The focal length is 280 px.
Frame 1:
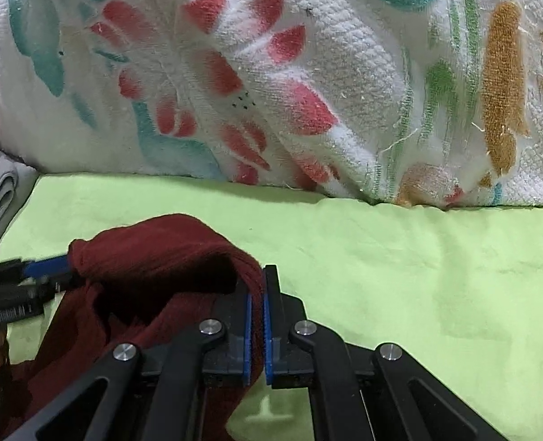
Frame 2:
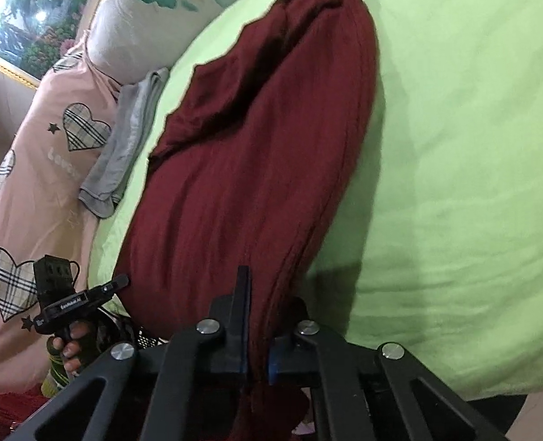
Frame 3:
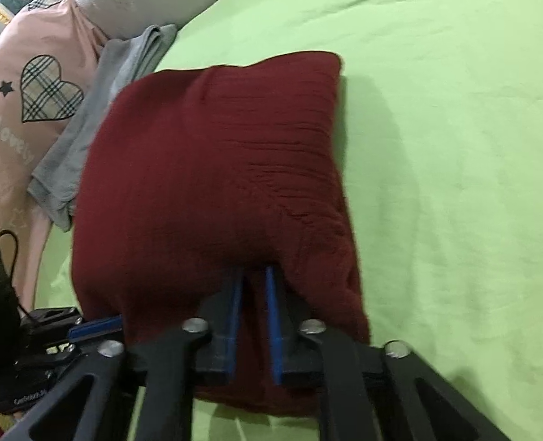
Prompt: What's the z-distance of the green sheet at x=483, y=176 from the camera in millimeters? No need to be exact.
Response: Roughly 104 millimeters

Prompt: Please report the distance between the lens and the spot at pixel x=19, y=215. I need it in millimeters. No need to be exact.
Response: Roughly 430 millimeters

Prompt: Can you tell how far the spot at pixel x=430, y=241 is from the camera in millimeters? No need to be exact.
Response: Roughly 112 millimeters

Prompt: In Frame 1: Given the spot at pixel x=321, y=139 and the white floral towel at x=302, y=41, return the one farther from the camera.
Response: The spot at pixel x=321, y=139

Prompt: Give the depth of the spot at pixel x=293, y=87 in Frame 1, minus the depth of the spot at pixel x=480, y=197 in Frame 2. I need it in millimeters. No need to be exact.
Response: 75 millimeters

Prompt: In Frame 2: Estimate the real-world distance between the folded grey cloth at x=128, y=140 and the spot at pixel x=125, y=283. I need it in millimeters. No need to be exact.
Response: Roughly 561 millimeters

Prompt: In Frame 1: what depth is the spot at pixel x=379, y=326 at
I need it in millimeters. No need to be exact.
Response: Roughly 153 millimeters

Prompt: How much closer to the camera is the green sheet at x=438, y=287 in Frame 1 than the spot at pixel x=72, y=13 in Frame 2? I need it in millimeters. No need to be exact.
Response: 560 millimeters

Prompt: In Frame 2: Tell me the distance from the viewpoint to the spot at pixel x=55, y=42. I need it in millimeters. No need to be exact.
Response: Roughly 850 millimeters

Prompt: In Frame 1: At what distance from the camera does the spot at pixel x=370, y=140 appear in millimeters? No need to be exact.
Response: Roughly 177 millimeters

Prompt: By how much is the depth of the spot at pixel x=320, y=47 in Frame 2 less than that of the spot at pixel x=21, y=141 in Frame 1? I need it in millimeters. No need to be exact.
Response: 138 millimeters

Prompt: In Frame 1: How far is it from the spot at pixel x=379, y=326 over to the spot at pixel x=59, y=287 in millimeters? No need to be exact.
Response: Roughly 234 millimeters

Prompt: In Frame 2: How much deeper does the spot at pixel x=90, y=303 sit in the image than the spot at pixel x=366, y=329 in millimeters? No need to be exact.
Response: Roughly 193 millimeters

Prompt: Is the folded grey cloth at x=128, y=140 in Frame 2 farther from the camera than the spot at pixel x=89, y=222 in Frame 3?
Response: Yes

